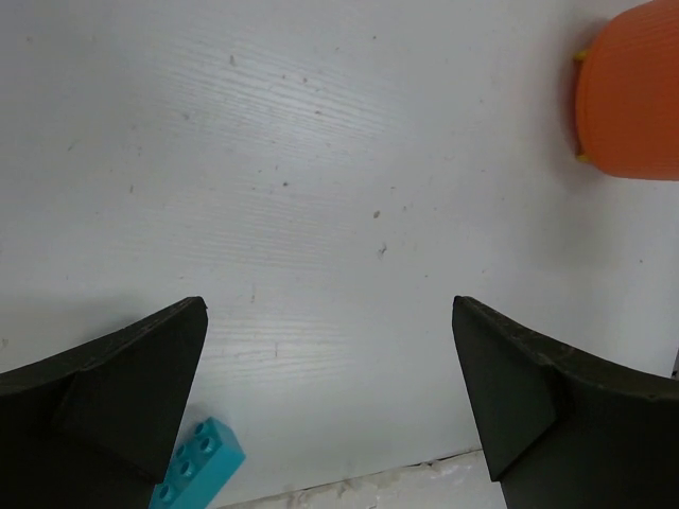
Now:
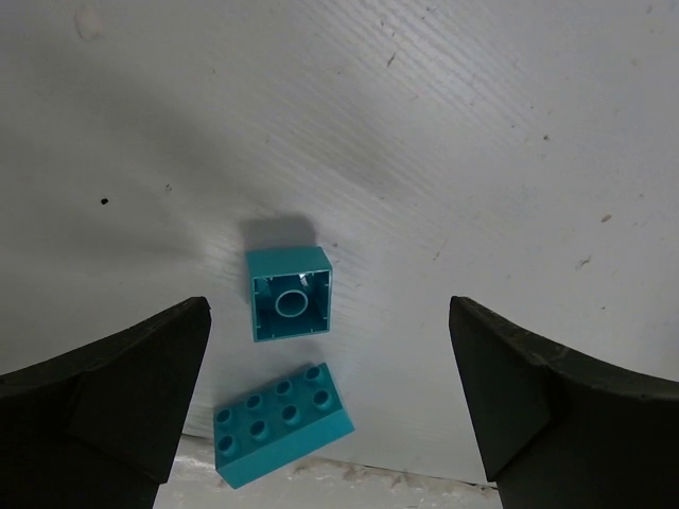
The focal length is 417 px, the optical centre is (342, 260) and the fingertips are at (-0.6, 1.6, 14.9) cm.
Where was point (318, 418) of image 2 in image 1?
[207, 461]
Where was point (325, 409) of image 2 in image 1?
[209, 452]
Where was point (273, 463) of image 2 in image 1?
out of view
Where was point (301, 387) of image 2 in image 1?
[193, 443]
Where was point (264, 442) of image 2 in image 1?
[171, 501]
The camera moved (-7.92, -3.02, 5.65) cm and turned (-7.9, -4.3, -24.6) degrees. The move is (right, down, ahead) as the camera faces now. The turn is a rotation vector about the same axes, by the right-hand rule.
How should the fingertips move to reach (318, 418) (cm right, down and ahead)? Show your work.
In image 1: (207, 461)
Lens distortion: small
Corrected for the turn = (207, 461) rotated by (7.9, 4.3, 24.6) degrees = (191, 330)
Disparity in x = 191 - 318 = -127 px
Pixels from centre = 191 - 342 = -151 px
Depth = (focal length × move right - pixels from centre × move ahead) / disparity = (417 × (-7.92) - (-151) × 5.65) / (-127) = (-3302.64 - (-853.15)) / (-127) = -2449.49 / (-127) = 19.3 cm
Right of the camera = (x - centre x) × depth / focal length = (318 - 342) × 19.3 / 417 = -1.1 cm
Down from the camera = (y - centre y) × depth / focal length = (418 - 260) × 19.3 / 417 = 7.3 cm
Offset = (right, down, depth) - fingertips = (-1.1, 7.3, 19.3) - (-0.6, 1.6, 14.9) = (-0.5, 5.7, 4.4) cm
Between the fingers? no
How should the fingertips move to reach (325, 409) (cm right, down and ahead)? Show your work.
In image 1: (209, 452)
Lens distortion: small
Corrected for the turn = (209, 452) rotated by (7.9, 4.3, 24.6) degrees = (195, 324)
Disparity in x = 195 - 325 = -130 px
Pixels from centre = 195 - 342 = -147 px
Depth = (focal length × move right - pixels from centre × move ahead) / disparity = (417 × (-7.92) - (-147) × 5.65) / (-130) = (-3302.64 - (-830.55)) / (-130) = -2472.09 / (-130) = 19.0 cm
Right of the camera = (x - centre x) × depth / focal length = (325 - 342) × 19.0 / 417 = -0.8 cm
Down from the camera = (y - centre y) × depth / focal length = (409 - 260) × 19.0 / 417 = 6.8 cm
Offset = (right, down, depth) - fingertips = (-0.8, 6.8, 19.0) - (-0.6, 1.6, 14.9) = (-0.2, 5.2, 4.1) cm
Between the fingers? no
